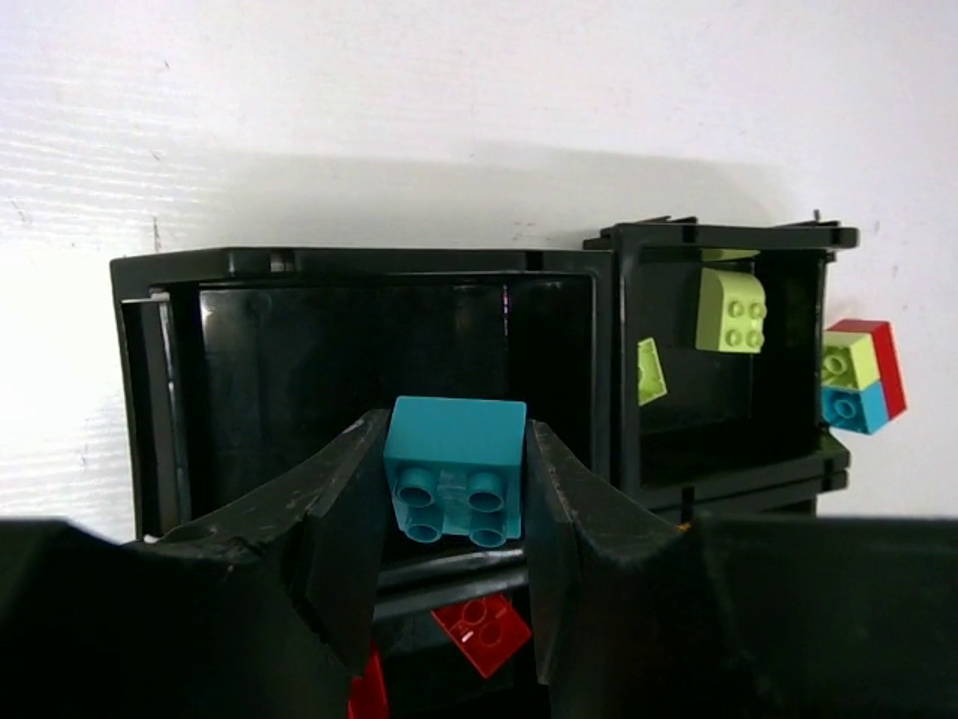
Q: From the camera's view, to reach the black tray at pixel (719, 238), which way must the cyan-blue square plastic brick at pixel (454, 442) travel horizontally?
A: right
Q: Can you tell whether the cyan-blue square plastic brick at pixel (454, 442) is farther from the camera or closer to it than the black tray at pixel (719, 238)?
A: closer
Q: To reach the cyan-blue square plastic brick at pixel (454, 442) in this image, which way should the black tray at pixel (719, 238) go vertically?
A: down
